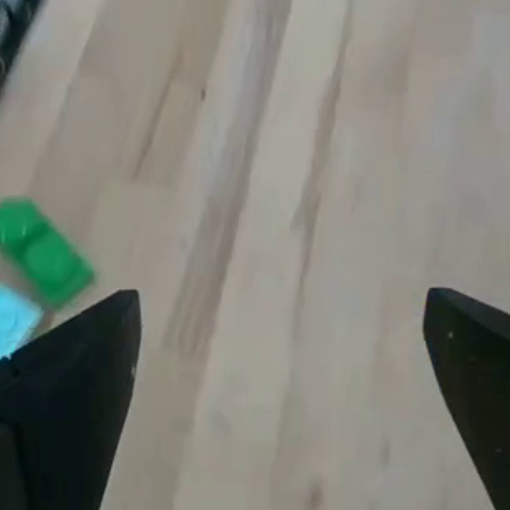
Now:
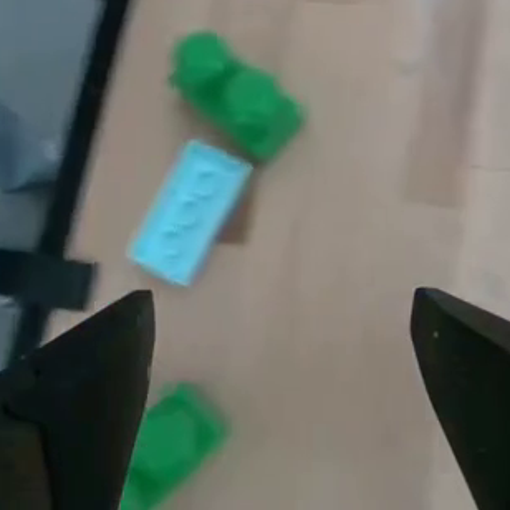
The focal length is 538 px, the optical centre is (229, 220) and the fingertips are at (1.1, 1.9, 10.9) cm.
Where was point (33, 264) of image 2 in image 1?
out of view
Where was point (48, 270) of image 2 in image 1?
out of view
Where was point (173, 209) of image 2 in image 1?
out of view
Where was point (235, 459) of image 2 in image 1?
out of view
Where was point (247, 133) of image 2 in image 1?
[42, 285]
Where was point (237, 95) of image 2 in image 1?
[35, 258]
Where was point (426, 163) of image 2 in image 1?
[184, 320]
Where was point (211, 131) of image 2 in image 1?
[14, 278]
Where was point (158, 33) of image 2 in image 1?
out of view
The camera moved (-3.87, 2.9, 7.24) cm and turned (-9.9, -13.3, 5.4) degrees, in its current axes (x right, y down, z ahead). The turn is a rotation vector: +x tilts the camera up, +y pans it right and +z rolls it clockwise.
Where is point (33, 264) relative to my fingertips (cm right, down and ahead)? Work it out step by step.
Match in image 1: out of view, so can't triangulate
Depth by eye ≈ 26.9 cm
Right of the camera = (x - centre x) * depth / focal length = (33 - 229) * 26.9 / 538 = -9.8 cm
Down from the camera = (y - centre y) * depth / focal length = (264 - 220) * 26.9 / 538 = 2.2 cm
From the fingertips = (right, down, depth) - fingertips = (-9.8, 2.2, 26.9) - (1.1, 1.9, 10.9) = (-10.9, 0.3, 16.0) cm
Is that point where the fingertips would close? no
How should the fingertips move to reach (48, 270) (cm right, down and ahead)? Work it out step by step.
Match in image 1: out of view, so can't triangulate
Depth by eye ≈ 26.7 cm
Right of the camera = (x - centre x) * depth / focal length = (48 - 229) * 26.7 / 538 = -9.0 cm
Down from the camera = (y - centre y) * depth / focal length = (270 - 220) * 26.7 / 538 = 2.5 cm
From the fingertips = (right, down, depth) - fingertips = (-9.0, 2.5, 26.7) - (1.1, 1.9, 10.9) = (-10.1, 0.6, 15.8) cm
Is that point where the fingertips would close? no
